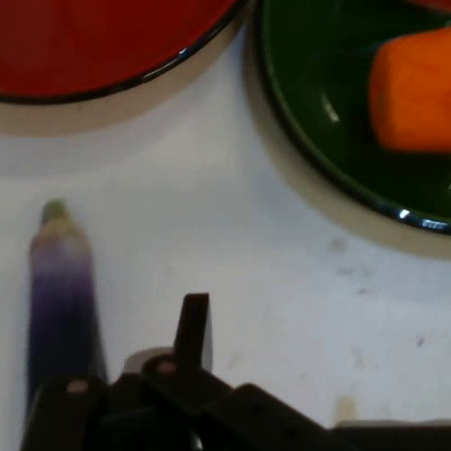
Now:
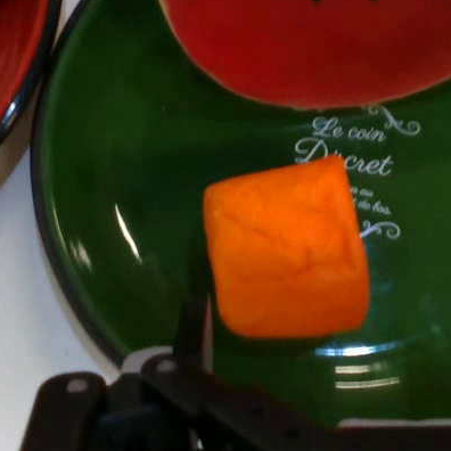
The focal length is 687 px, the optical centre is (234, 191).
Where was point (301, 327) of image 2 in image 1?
[444, 135]
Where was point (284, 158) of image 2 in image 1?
hidden
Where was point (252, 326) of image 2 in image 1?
[410, 133]
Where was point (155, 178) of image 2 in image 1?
[329, 56]
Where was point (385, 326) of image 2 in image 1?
out of view
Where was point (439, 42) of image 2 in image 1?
out of view
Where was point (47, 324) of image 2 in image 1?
[250, 148]
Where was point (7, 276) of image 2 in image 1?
[223, 115]
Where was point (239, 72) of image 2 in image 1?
out of view
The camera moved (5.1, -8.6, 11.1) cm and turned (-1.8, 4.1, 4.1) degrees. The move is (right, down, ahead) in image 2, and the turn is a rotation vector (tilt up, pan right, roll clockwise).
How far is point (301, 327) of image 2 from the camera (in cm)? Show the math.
In image 1: (444, 135)
Lens distortion: small
Corrected for the turn = (444, 135) rotated by (1.8, -4.1, -4.1) degrees = (387, 102)
Shift in y = 102 − 327 = -225 px
Pixels from centre = 102 − 191 = -89 px
Depth = (focal length × move down − pixels from centre × move ahead) ÷ shift = (687 × (-8.6) − (-89) × 11.1) ÷ (-225) = (-5908.2 − (-987.9)) ÷ (-225) = -4920.3 ÷ (-225) = 21.9 cm
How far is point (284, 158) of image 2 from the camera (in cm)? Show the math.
In image 1: hidden, so can't triangulate
Estimated depth ≈ 27.7 cm
